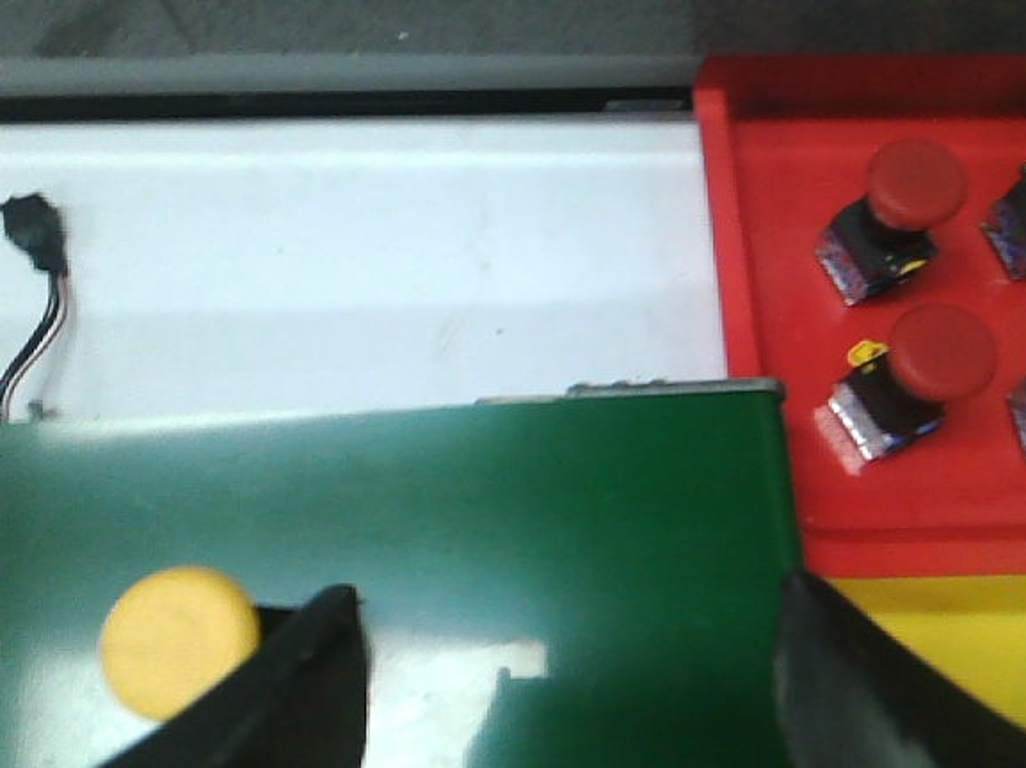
[request] A person stands in front of the camera, facing it. Which of their hands, right or left, is nearer to the red button @ (x=918, y=185)?
[reply] Left.
[request] If one arm comes in from the left edge of the photo and another from the right, which arm is nearer to the red tray @ (x=953, y=505), right or left?
[reply] Right.
[request] When pixel columns are numbered from the left, which object has the smaller column index, the yellow button @ (x=184, y=626) or the red button @ (x=918, y=185)?
[reply] The yellow button.
